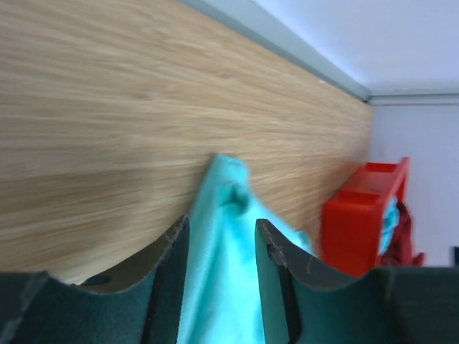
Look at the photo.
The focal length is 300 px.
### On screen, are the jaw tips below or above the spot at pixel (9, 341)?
above

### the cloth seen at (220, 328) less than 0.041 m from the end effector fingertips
no

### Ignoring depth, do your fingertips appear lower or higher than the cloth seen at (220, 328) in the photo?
higher

